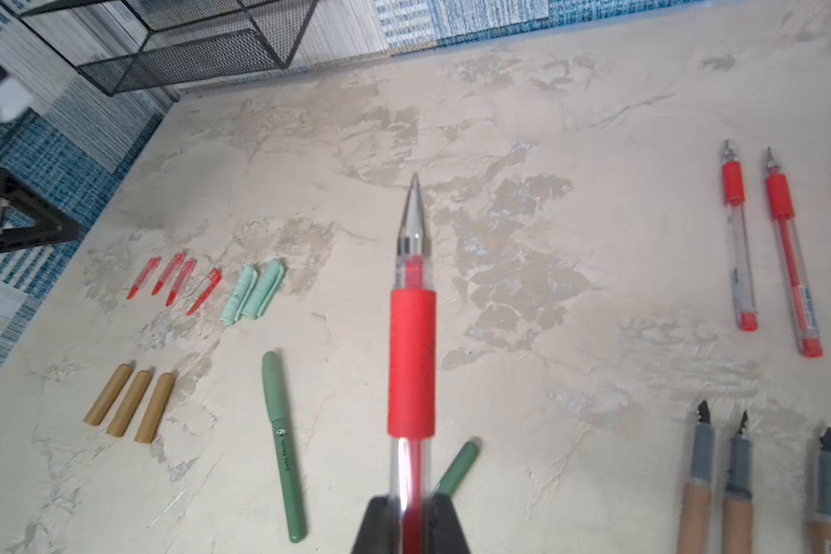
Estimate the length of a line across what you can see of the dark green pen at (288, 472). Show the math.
Physical size ≈ 13.6 cm
Endpoints: (267, 352), (300, 539)
Size in pixels = sqrt((300 - 267)^2 + (539 - 352)^2) = 190 px
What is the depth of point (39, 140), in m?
0.593
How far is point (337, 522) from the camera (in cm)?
27.7
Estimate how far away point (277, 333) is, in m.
0.373
